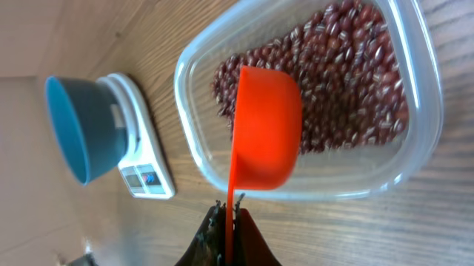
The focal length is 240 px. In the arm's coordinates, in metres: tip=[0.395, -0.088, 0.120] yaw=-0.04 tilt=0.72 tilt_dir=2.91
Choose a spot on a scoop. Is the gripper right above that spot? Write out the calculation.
Scoop: pixel (269, 114)
Where the gripper would land: (326, 152)
Gap right in the picture ≈ -0.002 m
Gap up in the picture ≈ 0.039 m
Picture right, in the arm's axes = (cos(yaw), sin(yaw)) = (cos(-0.04), sin(-0.04)) = (0.999, -0.040)
Picture up, in the arm's axes = (-sin(yaw), cos(yaw)) = (0.040, 0.999)
Move = gap right · picture right + gap up · picture up = -0.002 · (0.999, -0.040) + 0.039 · (0.040, 0.999) = (0.000, 0.039) m
New position = tip + move = (0.395, -0.088) + (0.000, 0.039) = (0.395, -0.049) m
Distance to move = √(0.000² + 0.039²) = 0.039 m
Lined up (within 0.02 m)? 0.039 ≥ 0.02, so no
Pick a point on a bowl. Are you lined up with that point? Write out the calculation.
Bowl: pixel (344, 174)
Where the gripper would land: (326, 152)
Gap right in the picture ≈ 0.005 m
Gap up in the picture ≈ -0.028 m
Picture right, in the arm's axes = (cos(yaw), sin(yaw)) = (cos(-0.04), sin(-0.04)) = (0.999, -0.040)
Picture up, in the arm's axes = (-sin(yaw), cos(yaw)) = (0.040, 0.999)
Move = gap right · picture right + gap up · picture up = 0.005 · (0.999, -0.040) + (-0.028) · (0.040, 0.999) = (0.004, -0.028) m
New position = tip + move = (0.395, -0.088) + (0.004, -0.028) = (0.399, -0.116) m
Distance to move = √(0.004² + (-0.028)²) = 0.028 m
Lined up (within 0.02 m)? 0.028 ≥ 0.02, so no
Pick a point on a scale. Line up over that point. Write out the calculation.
Scale: pixel (142, 165)
Where the gripper would land: (326, 152)
Gap right in the picture ≈ -0.298 m
Gap up in the picture ≈ -0.110 m
Picture right, in the arm's axes = (cos(yaw), sin(yaw)) = (cos(-0.04), sin(-0.04)) = (0.999, -0.040)
Picture up, in the arm's axes = (-sin(yaw), cos(yaw)) = (0.040, 0.999)
Move = gap right · picture right + gap up · picture up = -0.298 · (0.999, -0.040) + (-0.110) · (0.040, 0.999) = (-0.302, -0.098) m
New position = tip + move = (0.395, -0.088) + (-0.302, -0.098) = (0.093, -0.186) m
Distance to move = √((-0.302)² + (-0.098)²) = 0.318 m
Lined up already (within 0.02 m)? 0.318 ≥ 0.02, so no
